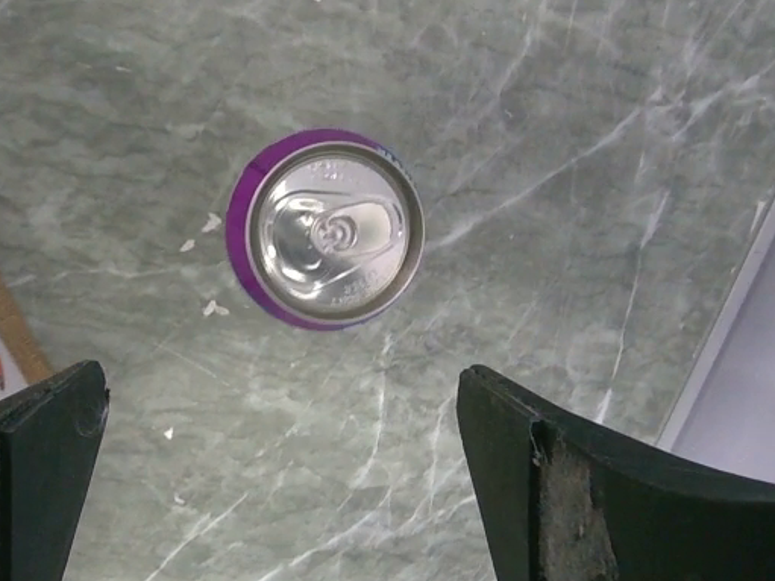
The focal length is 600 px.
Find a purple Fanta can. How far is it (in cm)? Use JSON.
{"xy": [325, 219], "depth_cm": 17.8}
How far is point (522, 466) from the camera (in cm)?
10.9
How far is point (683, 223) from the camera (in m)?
0.316
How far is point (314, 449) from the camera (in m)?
0.310
